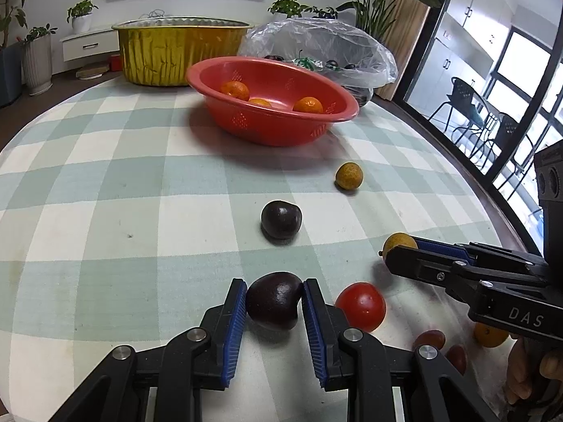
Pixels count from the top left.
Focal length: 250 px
(1) When passing the red tomato at pixel x=360, y=305 over to the dark plum, does the object travel rightward in the photo?
Solution: No.
(2) Sharing only one half of the picture, right or left, which half would mostly show the gold foil tray at pixel x=168, y=54?
Solution: Left.
(3) If a robot used the dark plum's position as its estimate of where the red tomato at pixel x=360, y=305 is, which way would that estimate be off in the image, left or right?
Solution: Left.
